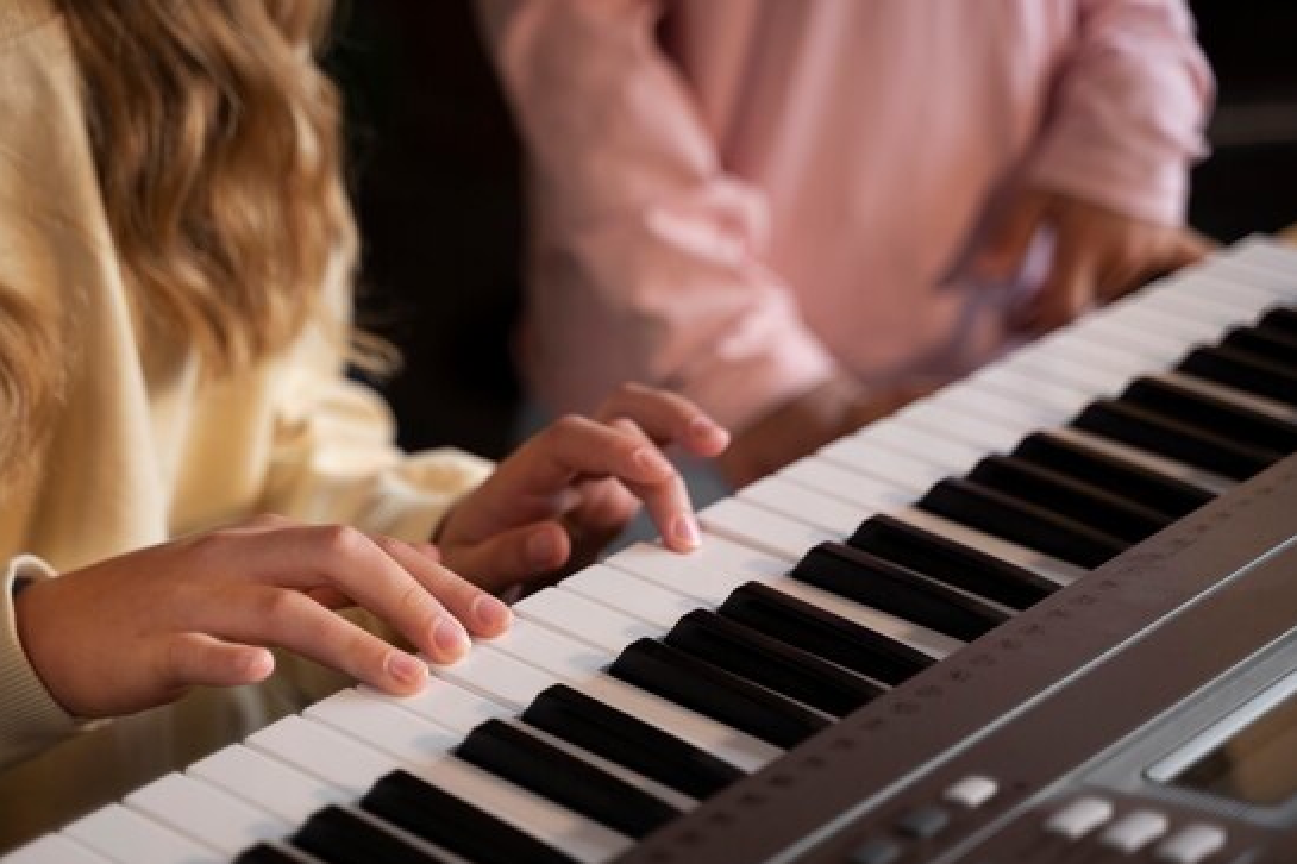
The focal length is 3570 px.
| proximity winner pixel [41, 489] vs the white piano key at pixel [477, 781] | the white piano key at pixel [477, 781] |
| closer: pixel [322, 401] or pixel [681, 691] | pixel [681, 691] |
| spatial distance pixel [41, 489] to pixel [484, 779] | 0.40 m |
| pixel [484, 779] distance to camera | 1.20 m |
| true distance the white piano key at pixel [477, 781] to pixel [322, 401] | 0.55 m |
